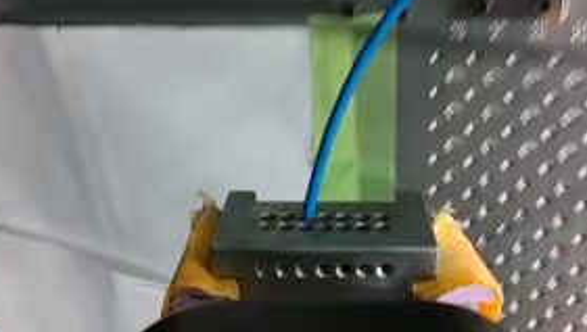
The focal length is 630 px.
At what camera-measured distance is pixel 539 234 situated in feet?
1.16

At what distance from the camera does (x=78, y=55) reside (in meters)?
0.44

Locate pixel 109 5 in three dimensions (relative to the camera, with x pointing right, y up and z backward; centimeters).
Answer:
(-12.2, 10.7, -42.1)

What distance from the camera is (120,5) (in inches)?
16.47

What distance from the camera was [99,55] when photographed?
437 mm

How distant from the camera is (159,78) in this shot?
16.60 inches

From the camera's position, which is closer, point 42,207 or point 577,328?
point 577,328

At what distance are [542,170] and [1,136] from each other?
15.88 inches

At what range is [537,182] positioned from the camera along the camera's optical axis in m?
0.34

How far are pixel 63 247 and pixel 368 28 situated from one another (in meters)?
0.32

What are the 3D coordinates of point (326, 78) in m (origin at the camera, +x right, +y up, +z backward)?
(0.020, 0.052, -0.370)

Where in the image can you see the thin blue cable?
(354, 82)

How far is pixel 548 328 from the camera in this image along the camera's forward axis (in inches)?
14.61

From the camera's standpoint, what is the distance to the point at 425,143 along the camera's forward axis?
1.182ft

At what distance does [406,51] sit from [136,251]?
0.27m

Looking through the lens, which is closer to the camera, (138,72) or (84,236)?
(138,72)

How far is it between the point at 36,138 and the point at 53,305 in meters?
0.16

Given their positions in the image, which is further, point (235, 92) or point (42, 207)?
point (42, 207)
